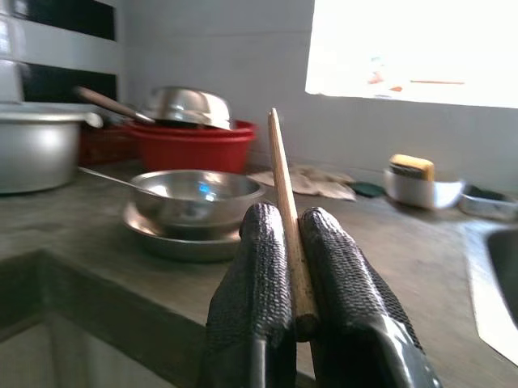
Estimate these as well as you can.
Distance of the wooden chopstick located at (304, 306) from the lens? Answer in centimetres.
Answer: 6.6cm
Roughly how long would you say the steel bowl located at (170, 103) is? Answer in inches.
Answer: 6.6in
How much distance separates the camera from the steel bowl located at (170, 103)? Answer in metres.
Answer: 0.644m
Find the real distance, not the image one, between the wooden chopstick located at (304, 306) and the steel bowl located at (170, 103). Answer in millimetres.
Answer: 638mm
